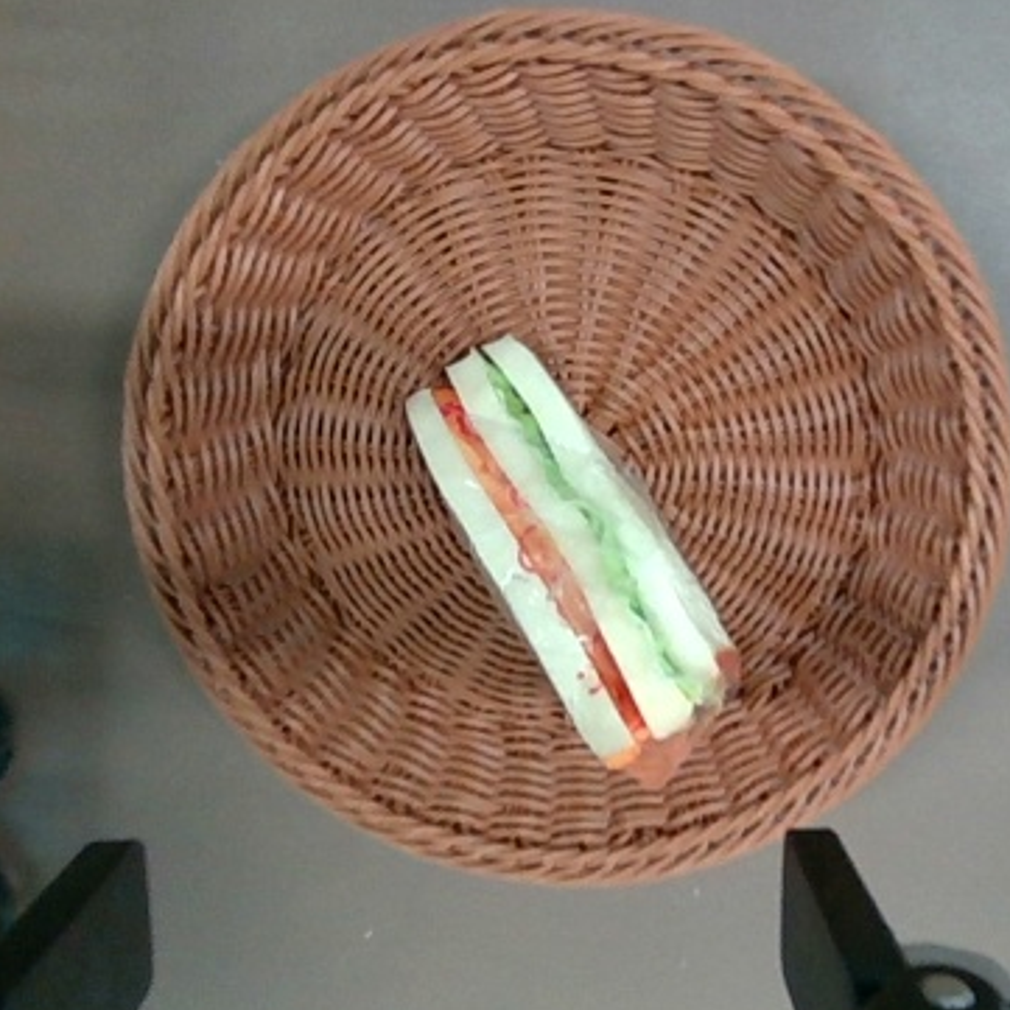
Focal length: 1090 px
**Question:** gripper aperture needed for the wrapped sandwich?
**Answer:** 5.3 cm

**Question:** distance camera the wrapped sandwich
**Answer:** 30.5 cm

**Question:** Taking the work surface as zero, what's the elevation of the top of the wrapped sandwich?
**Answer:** 13.2 cm

